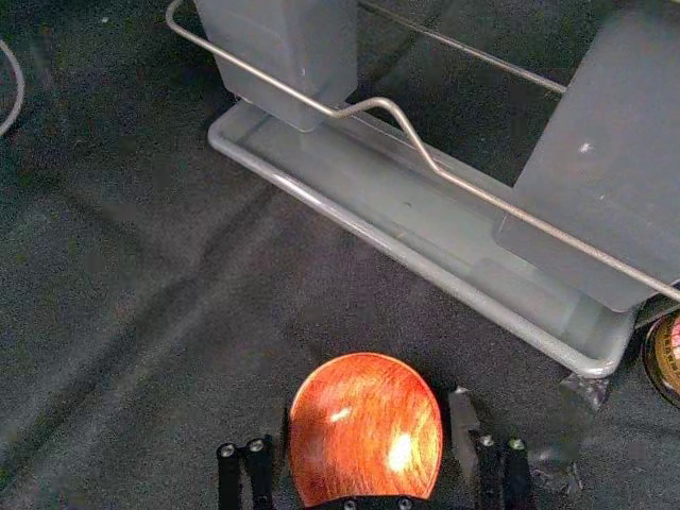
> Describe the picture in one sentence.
A shiny reddish-brown wooden object sits between black gripper fingers over dark fabric, near a grey plastic tray with grey containers and a metal wire rail.
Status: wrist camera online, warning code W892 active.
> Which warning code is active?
W892
> Is the spot near <367, 426> set back farther from the camera than point <302, 266>?
No
> Compute the depth of point <499, 294> in camera coordinates. I need it in centimetres. Digits only.
20.1
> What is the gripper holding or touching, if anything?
A shiny, rounded reddish-brown wooden object is between the gripper's fingers.
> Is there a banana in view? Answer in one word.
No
